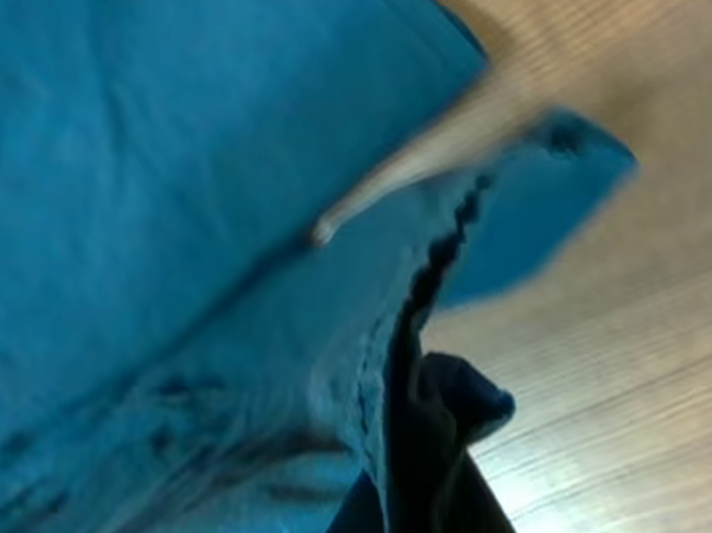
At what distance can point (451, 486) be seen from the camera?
0.248 feet

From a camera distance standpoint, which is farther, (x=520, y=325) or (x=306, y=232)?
(x=306, y=232)

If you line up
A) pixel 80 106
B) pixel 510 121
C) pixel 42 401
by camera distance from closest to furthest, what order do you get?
pixel 510 121, pixel 80 106, pixel 42 401

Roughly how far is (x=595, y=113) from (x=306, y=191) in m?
0.134

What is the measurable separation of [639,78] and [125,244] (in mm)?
265

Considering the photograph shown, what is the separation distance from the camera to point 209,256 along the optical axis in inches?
13.13

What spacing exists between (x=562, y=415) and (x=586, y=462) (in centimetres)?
2.4

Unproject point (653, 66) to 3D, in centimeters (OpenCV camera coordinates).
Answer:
(11.0, -7.5, 22.4)

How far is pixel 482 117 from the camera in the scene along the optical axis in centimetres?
25.7

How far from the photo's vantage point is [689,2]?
0.214 meters

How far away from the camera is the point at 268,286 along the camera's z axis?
0.323 metres

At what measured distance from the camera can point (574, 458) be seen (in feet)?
0.910

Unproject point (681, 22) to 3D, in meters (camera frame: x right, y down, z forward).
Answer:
(0.118, -0.089, 0.216)

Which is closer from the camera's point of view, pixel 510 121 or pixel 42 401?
pixel 510 121

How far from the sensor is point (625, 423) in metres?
0.263

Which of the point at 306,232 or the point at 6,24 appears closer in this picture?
the point at 306,232

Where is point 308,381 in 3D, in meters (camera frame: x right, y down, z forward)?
(-0.022, 0.056, 0.322)

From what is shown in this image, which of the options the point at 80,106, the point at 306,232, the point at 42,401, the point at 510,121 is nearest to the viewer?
the point at 510,121

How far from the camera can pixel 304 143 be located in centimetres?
29.5

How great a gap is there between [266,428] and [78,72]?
0.663ft

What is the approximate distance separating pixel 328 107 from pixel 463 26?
70 millimetres

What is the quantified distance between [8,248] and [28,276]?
0.065 ft

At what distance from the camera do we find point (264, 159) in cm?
30.6
